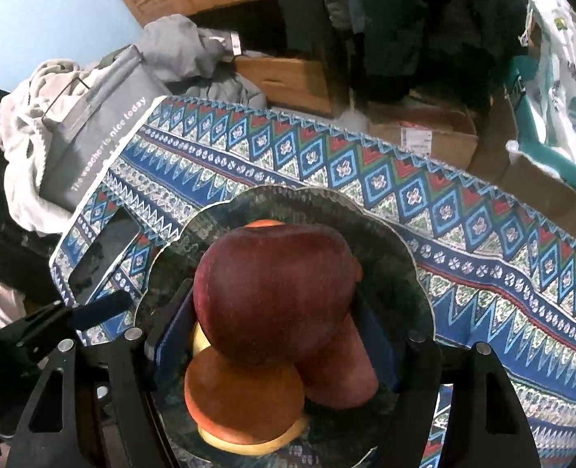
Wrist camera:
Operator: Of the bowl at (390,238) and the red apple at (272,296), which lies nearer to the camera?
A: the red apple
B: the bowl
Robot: A
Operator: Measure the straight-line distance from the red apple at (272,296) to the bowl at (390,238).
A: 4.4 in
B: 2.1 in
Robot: A
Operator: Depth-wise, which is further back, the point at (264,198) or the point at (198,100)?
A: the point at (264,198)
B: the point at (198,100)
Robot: B
